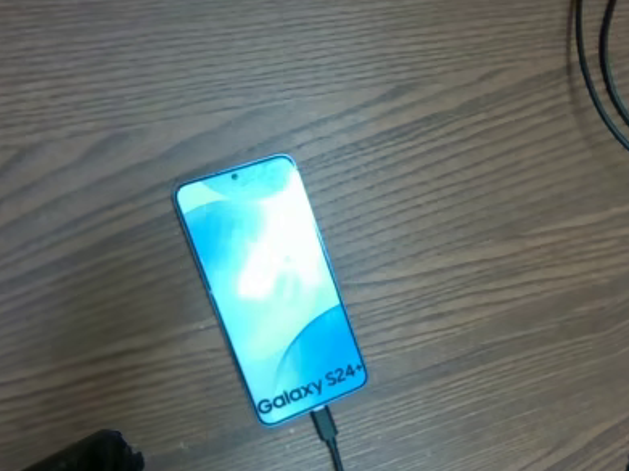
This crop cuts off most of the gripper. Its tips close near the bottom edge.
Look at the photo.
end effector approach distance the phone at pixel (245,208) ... 9.1 inches.
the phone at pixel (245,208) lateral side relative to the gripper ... Left.
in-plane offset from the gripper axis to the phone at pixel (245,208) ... 3.4 inches left and 1.2 inches down.
